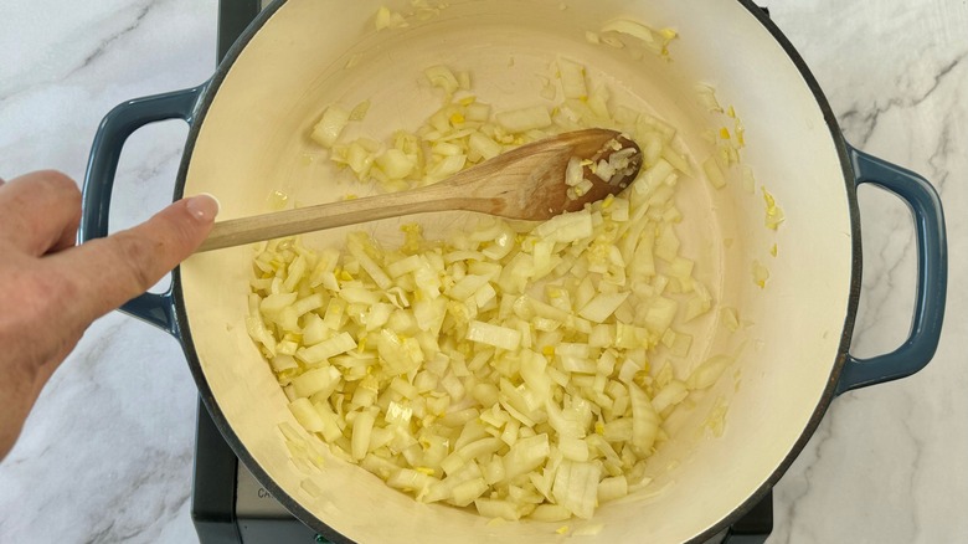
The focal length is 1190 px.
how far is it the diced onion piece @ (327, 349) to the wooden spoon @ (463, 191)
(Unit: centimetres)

9.3 centimetres

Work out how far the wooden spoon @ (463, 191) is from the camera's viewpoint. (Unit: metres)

0.528 metres

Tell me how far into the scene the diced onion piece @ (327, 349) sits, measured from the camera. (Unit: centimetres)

53.5 centimetres

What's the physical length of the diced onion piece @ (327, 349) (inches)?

1.0 inches

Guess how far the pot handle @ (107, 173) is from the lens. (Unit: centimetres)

47.6 centimetres

